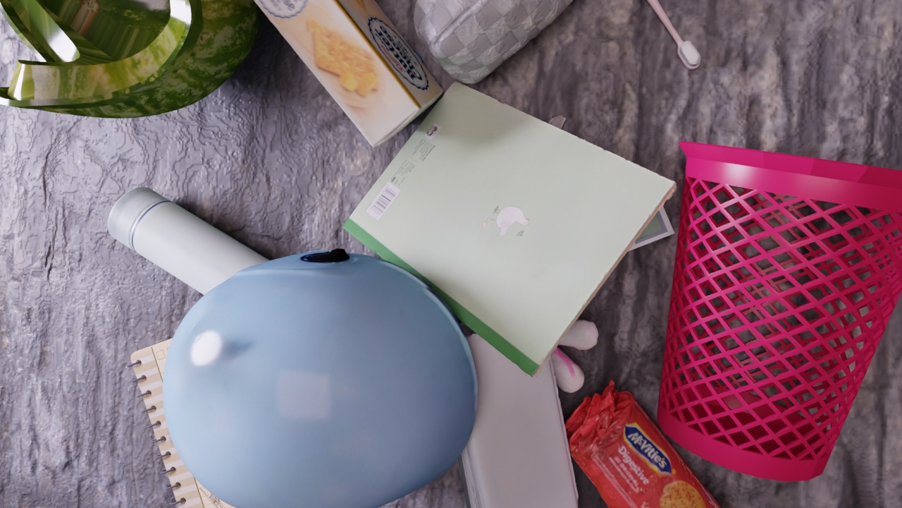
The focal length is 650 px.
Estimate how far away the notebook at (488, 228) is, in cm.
55.1
